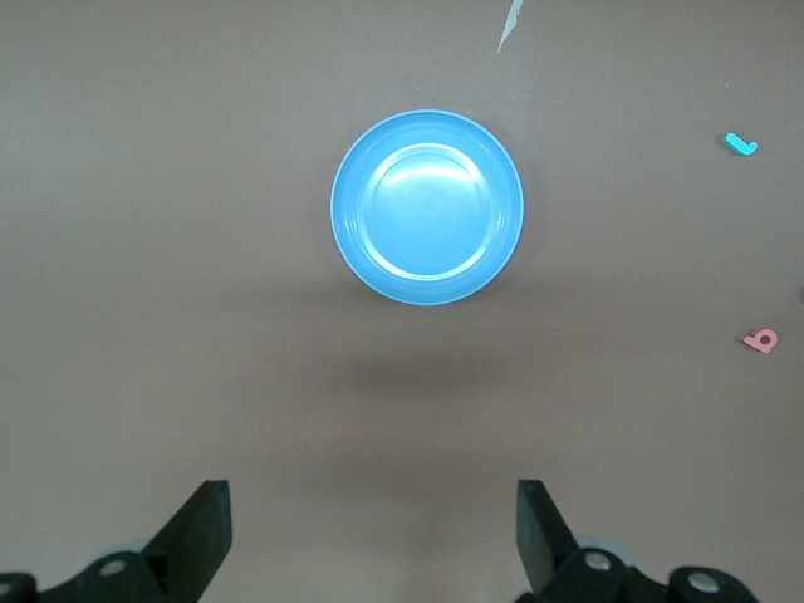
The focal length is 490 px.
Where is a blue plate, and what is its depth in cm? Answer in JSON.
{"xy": [429, 207], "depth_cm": 51.6}
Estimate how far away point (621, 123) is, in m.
0.493
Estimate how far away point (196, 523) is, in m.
0.126
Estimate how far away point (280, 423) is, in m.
0.581
